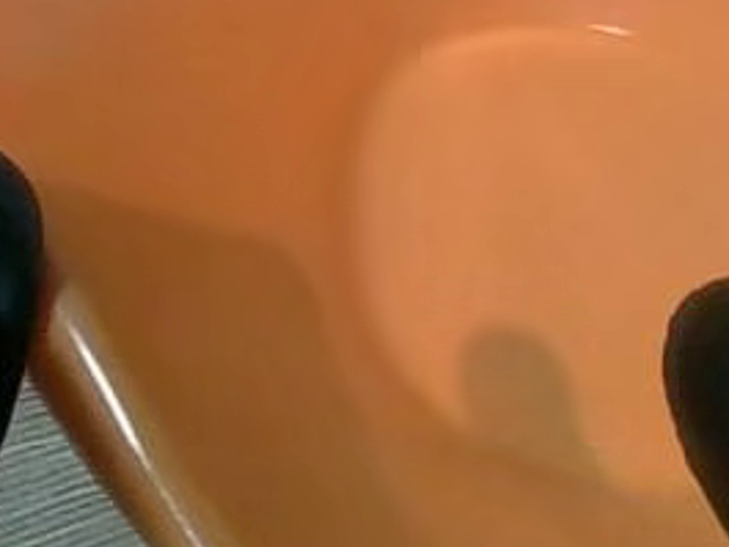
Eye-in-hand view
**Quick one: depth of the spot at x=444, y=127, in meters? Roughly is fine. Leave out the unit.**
0.19

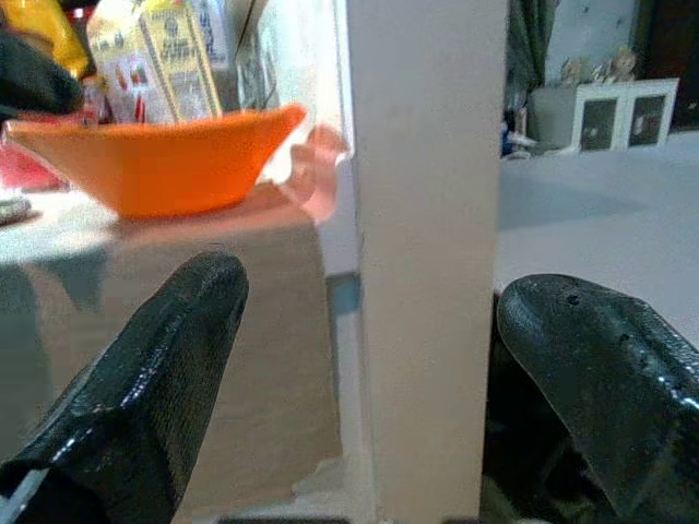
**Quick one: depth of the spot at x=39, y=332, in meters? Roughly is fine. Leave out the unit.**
0.24

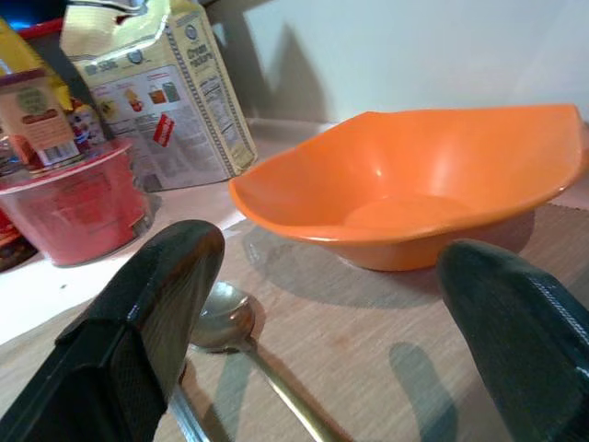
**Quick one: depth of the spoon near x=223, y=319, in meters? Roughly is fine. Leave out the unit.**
0.21

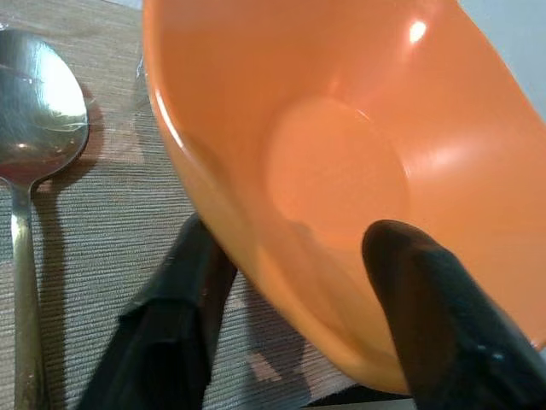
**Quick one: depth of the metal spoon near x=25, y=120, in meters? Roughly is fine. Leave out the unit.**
0.13

